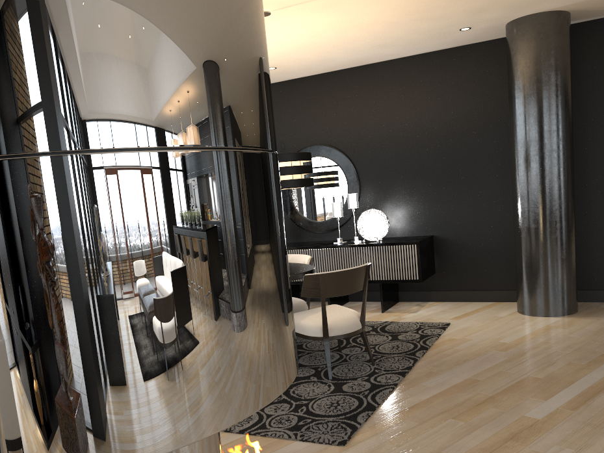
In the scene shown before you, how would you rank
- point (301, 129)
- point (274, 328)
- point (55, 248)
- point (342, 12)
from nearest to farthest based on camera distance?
point (55, 248) < point (274, 328) < point (342, 12) < point (301, 129)

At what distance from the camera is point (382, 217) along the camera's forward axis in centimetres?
623

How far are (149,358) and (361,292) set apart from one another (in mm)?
5933

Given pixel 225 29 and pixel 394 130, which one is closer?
pixel 225 29

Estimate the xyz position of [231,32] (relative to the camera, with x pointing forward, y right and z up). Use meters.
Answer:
(1.28, -0.15, 0.42)

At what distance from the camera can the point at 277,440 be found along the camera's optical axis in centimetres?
317

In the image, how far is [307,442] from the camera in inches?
122

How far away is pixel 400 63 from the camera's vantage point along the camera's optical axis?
6.49 metres

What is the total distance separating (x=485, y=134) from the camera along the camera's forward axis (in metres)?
6.14

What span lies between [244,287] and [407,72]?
5.65 meters

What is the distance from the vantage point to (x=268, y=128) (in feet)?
4.69

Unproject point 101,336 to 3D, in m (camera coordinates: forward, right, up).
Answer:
(1.04, -0.37, -0.20)

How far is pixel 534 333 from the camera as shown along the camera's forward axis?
487cm

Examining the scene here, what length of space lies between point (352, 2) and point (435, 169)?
98.4 inches

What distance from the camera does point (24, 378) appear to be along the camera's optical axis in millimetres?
1014

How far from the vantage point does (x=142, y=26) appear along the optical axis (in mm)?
1093

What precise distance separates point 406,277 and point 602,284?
6.40 ft

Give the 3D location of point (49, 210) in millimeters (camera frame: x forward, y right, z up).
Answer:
(1010, -443, 27)

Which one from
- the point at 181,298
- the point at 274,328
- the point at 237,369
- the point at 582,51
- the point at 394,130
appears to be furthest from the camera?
the point at 394,130

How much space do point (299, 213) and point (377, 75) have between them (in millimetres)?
1855

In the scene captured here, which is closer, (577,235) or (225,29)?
(225,29)

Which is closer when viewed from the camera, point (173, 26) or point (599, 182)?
point (173, 26)

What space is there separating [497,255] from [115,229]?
5698 mm
